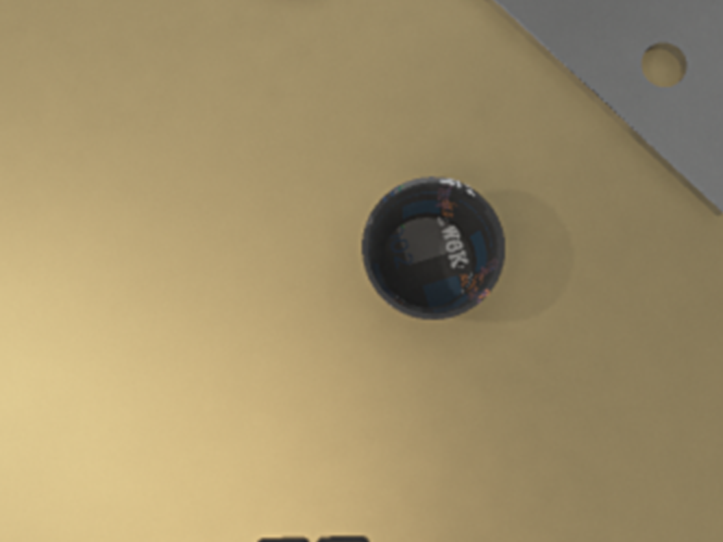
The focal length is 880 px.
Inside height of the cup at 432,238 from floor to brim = 48 mm
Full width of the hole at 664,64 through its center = 22 mm
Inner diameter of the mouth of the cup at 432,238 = 54 mm
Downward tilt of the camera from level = 83°
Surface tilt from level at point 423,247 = 0°
